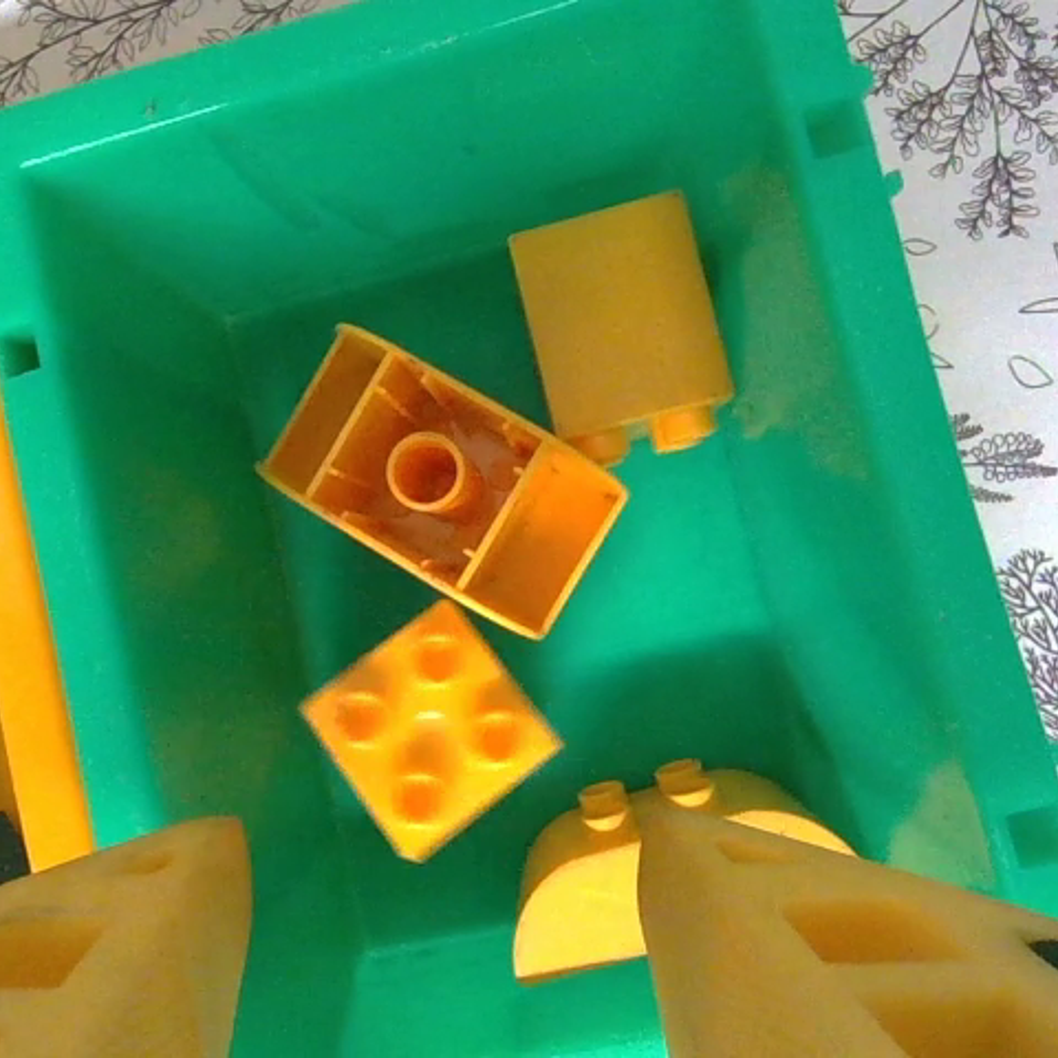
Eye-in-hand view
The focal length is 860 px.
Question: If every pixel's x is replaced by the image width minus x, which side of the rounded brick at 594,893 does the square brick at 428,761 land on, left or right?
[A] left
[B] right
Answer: [B]

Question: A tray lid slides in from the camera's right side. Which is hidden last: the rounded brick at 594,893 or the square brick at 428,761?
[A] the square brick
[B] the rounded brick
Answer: [A]

